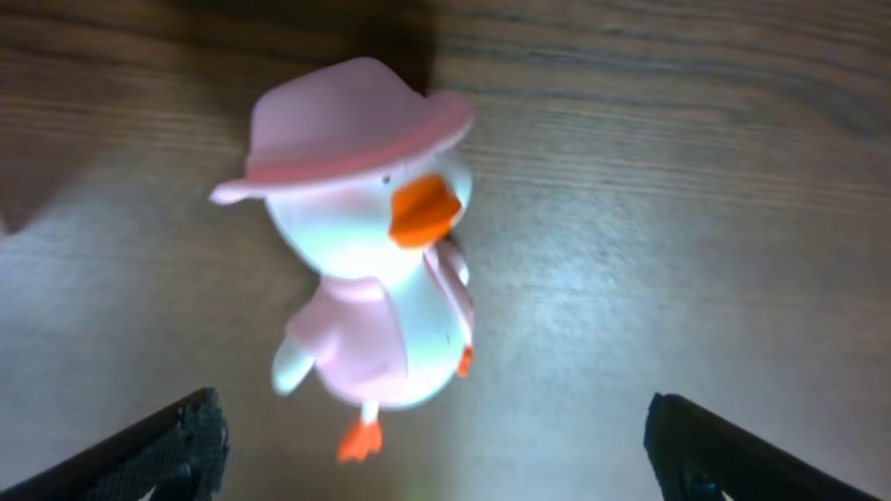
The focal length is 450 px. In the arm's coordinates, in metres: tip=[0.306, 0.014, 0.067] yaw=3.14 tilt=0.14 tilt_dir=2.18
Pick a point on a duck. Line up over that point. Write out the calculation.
Duck: at (359, 178)
Where the gripper would land: (430, 299)
Error right in the image ≈ -0.015 m
Error up in the image ≈ 0.042 m
Image right, in the arm's axes = (cos(yaw), sin(yaw)) = (cos(3.14), sin(3.14)) = (-1.000, 0.002)
Image up, in the arm's axes = (-sin(yaw), cos(yaw)) = (-0.002, -1.000)
Move = error right × image right + error up × image up = -0.015 × (-1.000, 0.002) + 0.042 × (-0.002, -1.000) = (0.015, -0.042) m
Goal = tip + move = (0.306, 0.014) + (0.015, -0.042) = (0.321, -0.028) m
Length of the move = √(0.015² + (-0.042)²) = 0.045 m
Lined up already (within 0.02 m)? 0.045 ≥ 0.02, so no
